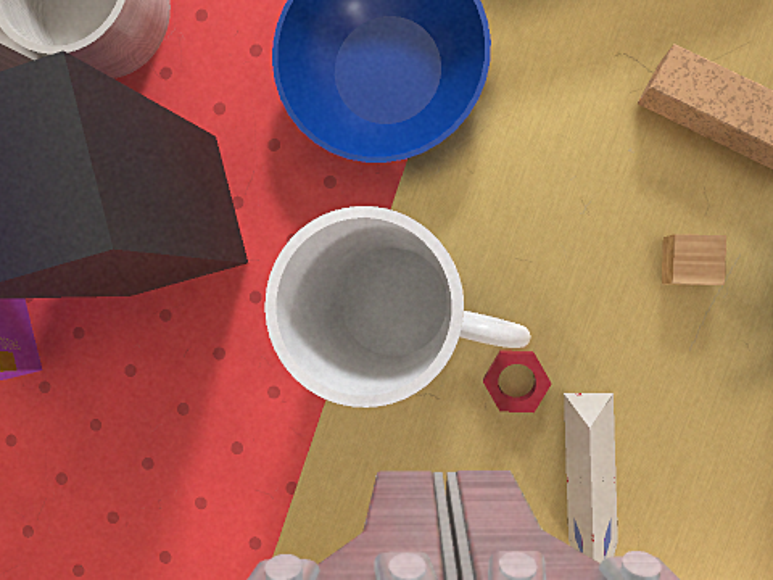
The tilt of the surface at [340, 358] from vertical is 4°.
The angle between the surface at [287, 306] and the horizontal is 88°.
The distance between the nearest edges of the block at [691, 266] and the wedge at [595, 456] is 2.6 inches.
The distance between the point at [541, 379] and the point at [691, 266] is 3.8 inches.
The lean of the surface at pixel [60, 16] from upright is 90°.
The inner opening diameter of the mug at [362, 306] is 3.0 inches.
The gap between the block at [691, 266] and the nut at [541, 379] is 3.1 inches.
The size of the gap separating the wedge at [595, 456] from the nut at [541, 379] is 0.4 inches.
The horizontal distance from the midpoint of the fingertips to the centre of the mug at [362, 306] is 2.1 inches.
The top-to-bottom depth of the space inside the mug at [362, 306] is 4.3 inches.
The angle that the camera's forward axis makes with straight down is 8°.
